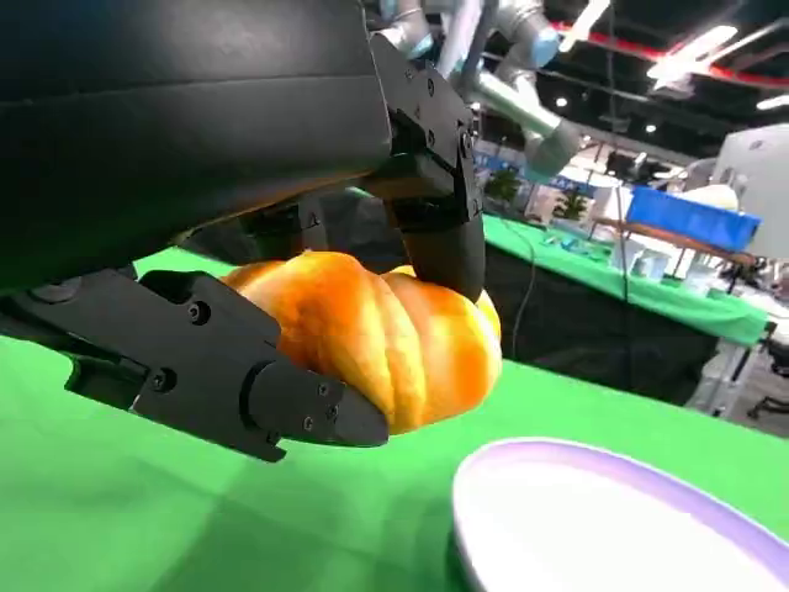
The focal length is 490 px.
gripper opening for the blue box - 6.6 cm
lens-to-blue box distance - 95.6 cm
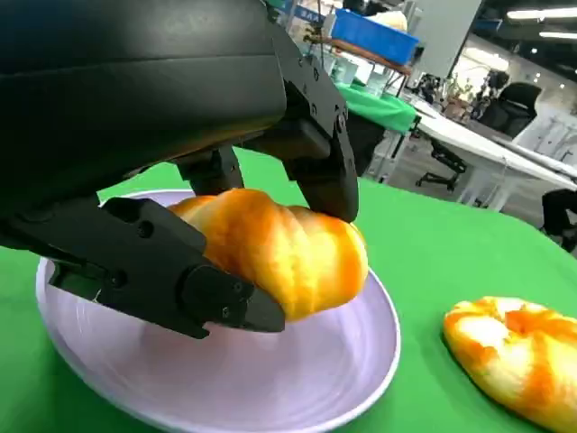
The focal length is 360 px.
lens-to-plate distance - 18.0 cm
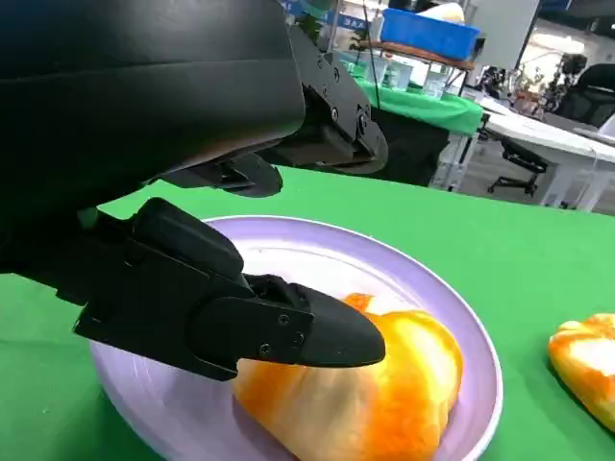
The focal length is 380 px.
lens-to-plate distance - 14.9 cm
